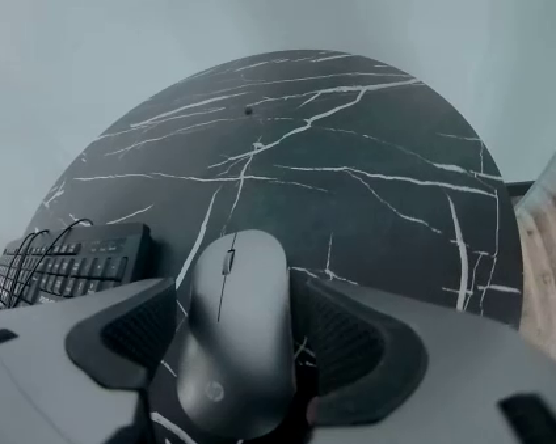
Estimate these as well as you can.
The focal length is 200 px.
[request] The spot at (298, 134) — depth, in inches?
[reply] 7.6
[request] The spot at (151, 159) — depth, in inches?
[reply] 9.4
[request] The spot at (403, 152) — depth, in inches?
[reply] 6.0
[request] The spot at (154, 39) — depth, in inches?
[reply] 13.4
